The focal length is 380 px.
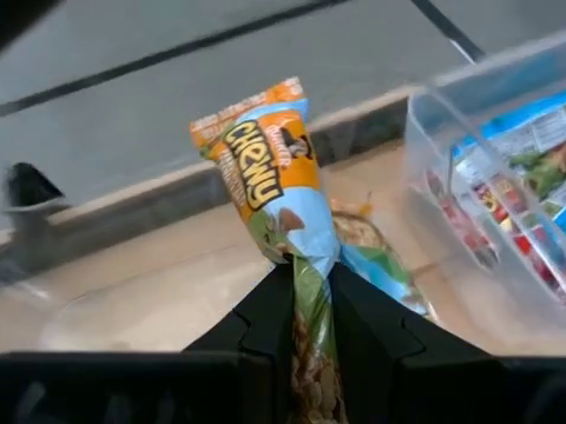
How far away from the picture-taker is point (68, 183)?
55.33 inches

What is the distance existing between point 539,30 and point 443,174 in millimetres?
1799

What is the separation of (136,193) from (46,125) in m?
1.621

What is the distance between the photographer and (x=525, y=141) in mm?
241

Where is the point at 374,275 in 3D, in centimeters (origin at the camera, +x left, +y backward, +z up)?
(-2.6, -10.7, -1.8)

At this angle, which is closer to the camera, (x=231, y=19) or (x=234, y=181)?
(x=234, y=181)

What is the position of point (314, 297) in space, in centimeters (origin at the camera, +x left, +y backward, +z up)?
(-0.7, -9.0, -2.0)

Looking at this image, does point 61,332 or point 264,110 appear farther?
point 61,332

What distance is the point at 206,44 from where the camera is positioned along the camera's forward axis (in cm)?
173.3

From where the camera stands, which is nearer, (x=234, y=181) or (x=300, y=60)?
(x=234, y=181)

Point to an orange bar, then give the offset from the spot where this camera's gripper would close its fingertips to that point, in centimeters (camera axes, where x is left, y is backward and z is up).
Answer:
(272, 177), offset (1.1, 1.2, 2.9)

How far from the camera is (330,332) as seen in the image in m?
0.091

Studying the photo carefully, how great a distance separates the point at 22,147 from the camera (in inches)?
59.88

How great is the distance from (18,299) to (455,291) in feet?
0.928

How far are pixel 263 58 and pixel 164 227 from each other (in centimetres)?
153.6

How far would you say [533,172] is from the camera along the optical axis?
23.7 cm

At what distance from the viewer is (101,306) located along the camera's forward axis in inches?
9.59

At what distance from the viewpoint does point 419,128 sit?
7.84 inches
